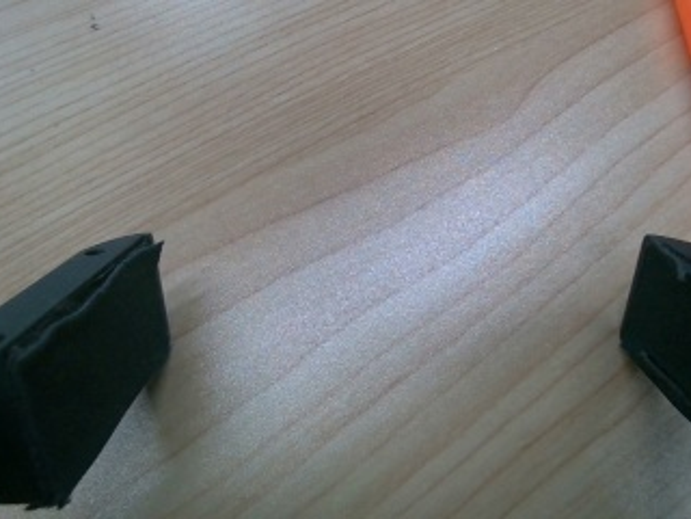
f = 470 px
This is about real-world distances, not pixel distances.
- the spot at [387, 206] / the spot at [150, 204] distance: 5.5 cm
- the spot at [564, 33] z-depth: 12.8 cm
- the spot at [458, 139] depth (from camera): 11.5 cm
